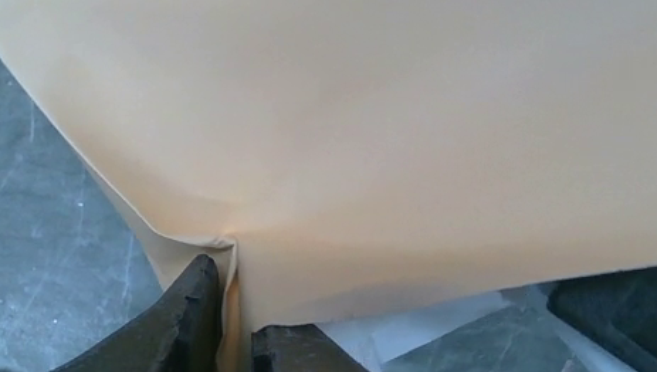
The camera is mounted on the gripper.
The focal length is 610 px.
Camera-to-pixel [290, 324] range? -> Estimated at 10.1 cm.
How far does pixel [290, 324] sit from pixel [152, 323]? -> Somewhere around 2.2 cm.
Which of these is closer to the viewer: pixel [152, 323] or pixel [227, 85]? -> Looks like pixel [152, 323].
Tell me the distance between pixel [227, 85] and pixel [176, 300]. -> Approximately 12.2 cm.
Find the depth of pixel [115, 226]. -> 26.1 cm from the camera.
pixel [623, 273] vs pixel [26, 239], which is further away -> Pixel [26, 239] is deeper.
